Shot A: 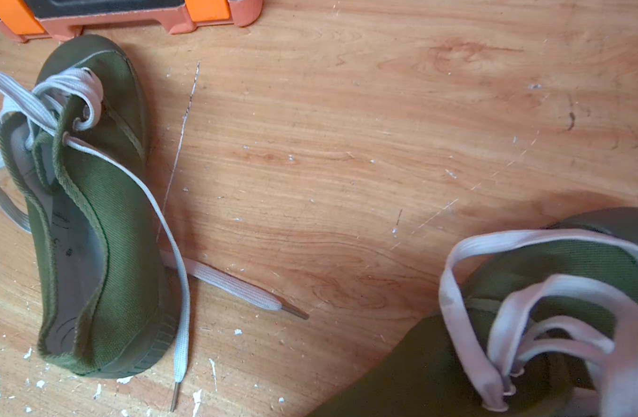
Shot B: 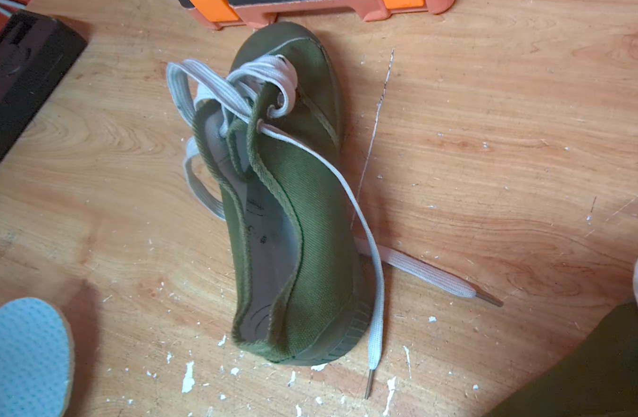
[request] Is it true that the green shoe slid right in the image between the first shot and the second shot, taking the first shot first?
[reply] Yes
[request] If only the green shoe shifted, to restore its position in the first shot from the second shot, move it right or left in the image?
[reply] Left
